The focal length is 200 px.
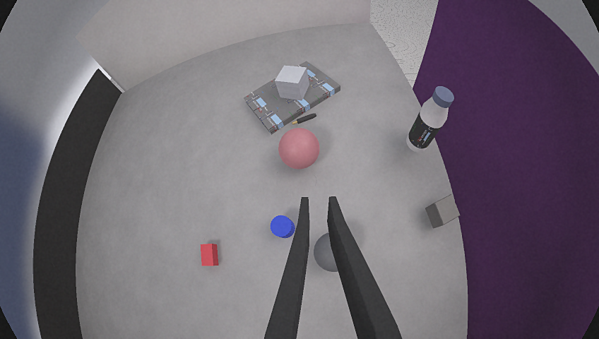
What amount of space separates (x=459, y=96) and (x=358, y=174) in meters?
0.502

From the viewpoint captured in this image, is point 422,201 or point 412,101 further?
point 412,101

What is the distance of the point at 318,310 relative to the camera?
255mm

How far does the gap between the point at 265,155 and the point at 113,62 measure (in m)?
0.853

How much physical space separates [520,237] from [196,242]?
72.4 cm

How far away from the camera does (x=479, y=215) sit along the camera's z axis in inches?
17.46

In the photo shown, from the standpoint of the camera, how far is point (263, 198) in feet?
1.118

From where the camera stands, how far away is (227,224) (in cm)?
33.1

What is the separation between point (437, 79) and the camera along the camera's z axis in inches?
23.08

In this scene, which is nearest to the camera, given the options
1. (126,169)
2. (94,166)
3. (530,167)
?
(530,167)

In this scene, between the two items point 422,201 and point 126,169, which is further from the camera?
point 126,169

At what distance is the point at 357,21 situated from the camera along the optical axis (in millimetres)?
555

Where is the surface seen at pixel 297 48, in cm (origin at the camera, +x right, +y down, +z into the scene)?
(-0.5, -33.4, 49.8)

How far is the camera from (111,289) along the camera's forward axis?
300mm

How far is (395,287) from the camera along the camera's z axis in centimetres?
24.9

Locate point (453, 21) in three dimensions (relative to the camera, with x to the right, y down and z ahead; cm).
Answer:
(47.1, -45.2, 38.0)

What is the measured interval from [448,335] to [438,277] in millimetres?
115
